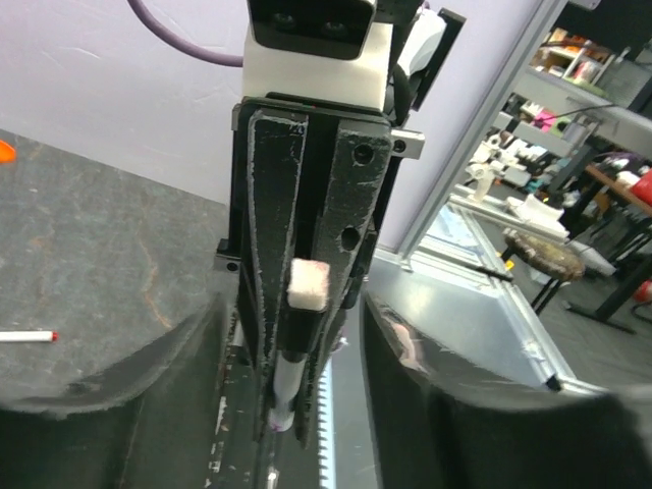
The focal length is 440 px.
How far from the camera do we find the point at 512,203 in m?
1.388

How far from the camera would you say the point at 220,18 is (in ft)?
2.203

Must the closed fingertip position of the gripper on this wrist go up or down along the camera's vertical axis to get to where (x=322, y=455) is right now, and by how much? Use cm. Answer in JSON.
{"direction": "down", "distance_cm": 19.8}

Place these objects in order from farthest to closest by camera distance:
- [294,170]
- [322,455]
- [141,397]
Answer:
[322,455], [294,170], [141,397]

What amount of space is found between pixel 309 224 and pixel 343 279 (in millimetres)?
26

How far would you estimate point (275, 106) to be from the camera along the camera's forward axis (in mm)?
167

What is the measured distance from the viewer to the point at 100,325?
470 millimetres

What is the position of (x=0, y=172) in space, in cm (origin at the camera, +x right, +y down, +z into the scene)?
(-47.7, -10.5, 61.2)

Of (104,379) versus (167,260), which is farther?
(167,260)

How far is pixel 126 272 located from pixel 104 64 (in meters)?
0.377

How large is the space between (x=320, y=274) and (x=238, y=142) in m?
0.084

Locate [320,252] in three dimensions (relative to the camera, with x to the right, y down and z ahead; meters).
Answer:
(-0.002, 0.003, 0.171)

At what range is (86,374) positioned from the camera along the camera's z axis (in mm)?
417

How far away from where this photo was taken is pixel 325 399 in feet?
1.685

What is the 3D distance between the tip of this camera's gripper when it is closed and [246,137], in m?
0.067

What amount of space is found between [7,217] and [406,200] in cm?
64.2

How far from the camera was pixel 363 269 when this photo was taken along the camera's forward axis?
213 millimetres

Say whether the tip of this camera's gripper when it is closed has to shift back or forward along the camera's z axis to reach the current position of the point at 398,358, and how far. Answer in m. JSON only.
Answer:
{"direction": "back", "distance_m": 0.058}

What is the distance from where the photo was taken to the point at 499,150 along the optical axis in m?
1.275

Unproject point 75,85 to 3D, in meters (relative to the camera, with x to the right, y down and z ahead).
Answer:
(-0.421, -0.269, 0.712)

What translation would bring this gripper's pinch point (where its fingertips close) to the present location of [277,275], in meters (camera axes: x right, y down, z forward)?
(-0.007, -0.007, 0.019)

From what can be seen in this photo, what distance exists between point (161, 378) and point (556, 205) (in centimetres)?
147.8

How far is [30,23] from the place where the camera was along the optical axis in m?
0.664

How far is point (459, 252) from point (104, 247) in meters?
0.760

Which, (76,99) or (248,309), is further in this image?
(76,99)

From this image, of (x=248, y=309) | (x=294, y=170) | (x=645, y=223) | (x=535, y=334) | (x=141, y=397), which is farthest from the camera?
(x=645, y=223)

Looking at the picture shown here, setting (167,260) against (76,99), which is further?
(76,99)
